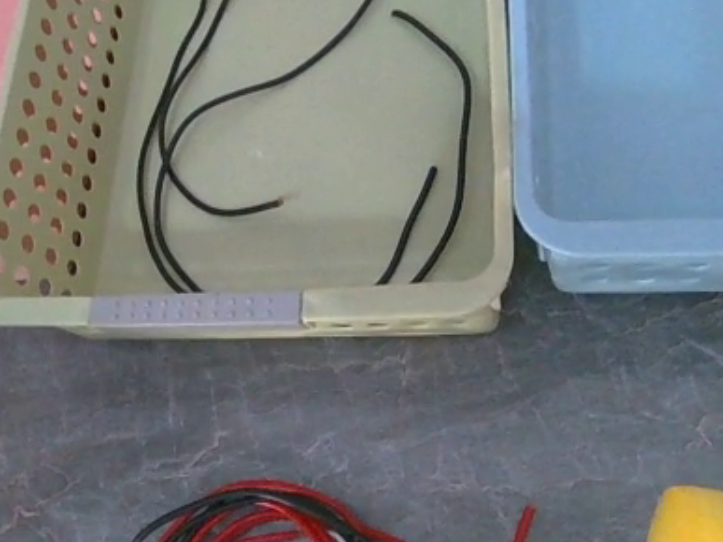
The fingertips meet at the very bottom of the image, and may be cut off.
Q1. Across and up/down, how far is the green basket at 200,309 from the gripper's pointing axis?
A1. 1.1 inches left, 2.1 inches down.

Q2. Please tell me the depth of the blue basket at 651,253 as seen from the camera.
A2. 7.8 inches.

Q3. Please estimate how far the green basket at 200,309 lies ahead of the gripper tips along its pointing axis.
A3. 5.5 inches.

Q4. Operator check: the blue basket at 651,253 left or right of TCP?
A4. Right.

